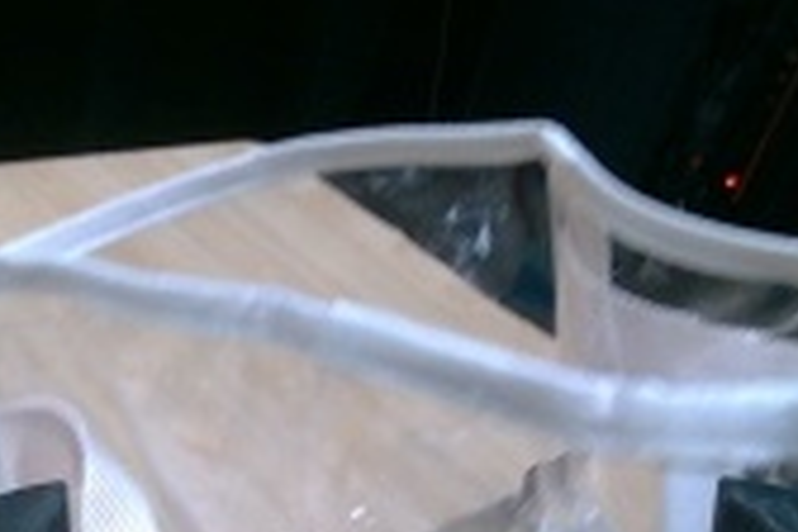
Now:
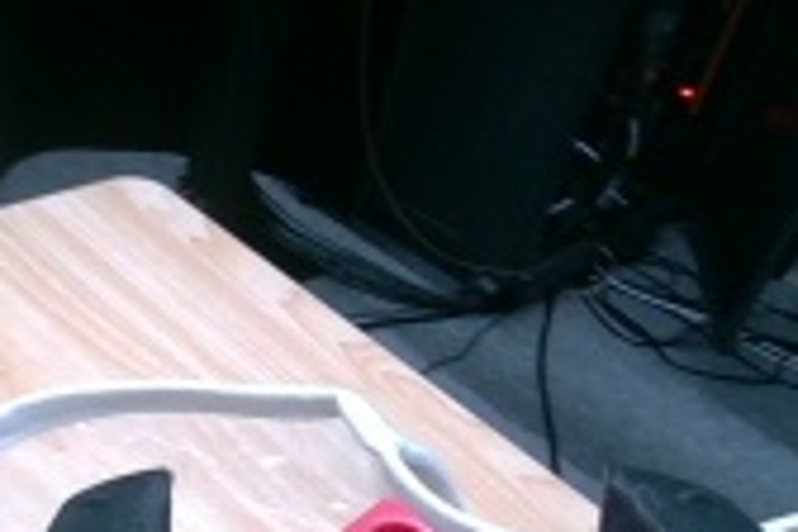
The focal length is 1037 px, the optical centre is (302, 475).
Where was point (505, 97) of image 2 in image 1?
hidden
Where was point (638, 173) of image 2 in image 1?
hidden
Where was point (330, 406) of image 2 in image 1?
[531, 141]
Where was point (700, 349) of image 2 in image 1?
hidden
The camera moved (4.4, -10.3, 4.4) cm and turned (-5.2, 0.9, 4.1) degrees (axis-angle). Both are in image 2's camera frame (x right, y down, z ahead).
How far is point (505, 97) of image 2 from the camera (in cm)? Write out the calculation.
Same point in image 1: hidden, so can't triangulate
Depth ≈ 148.9 cm
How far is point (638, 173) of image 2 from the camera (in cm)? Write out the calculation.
Same point in image 1: hidden, so can't triangulate
Depth ≈ 191.2 cm
